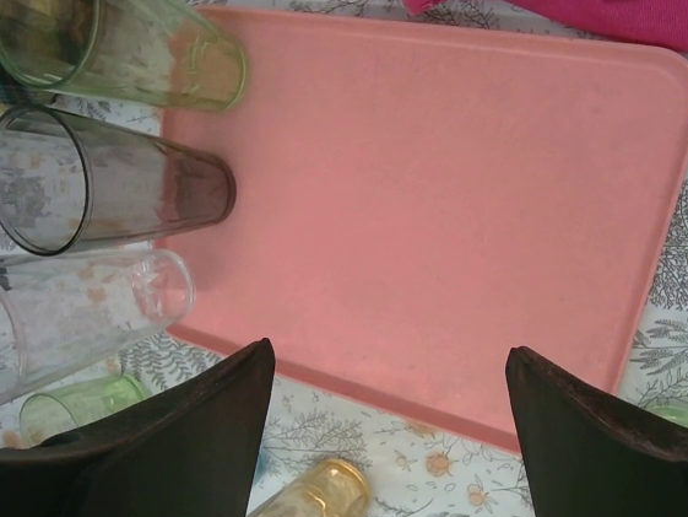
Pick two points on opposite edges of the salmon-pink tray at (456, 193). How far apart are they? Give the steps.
Actual size ≈ 38.4 cm
Opposite edges: (164, 117), (654, 271)
Apparent size = sqrt((654 - 164)^2 + (271 - 117)^2) = 514 px
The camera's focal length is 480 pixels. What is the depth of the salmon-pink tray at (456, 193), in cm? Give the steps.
Depth = focal length * actual size / apparent size = 480 * 38.4 / 514 = 35.9 cm
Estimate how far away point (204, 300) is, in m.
0.416
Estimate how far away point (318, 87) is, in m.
0.350
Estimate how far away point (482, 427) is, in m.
0.353
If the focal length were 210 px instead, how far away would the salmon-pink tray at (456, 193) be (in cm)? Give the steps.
Depth = focal length * actual size / apparent size = 210 * 38.4 / 514 = 15.7 cm
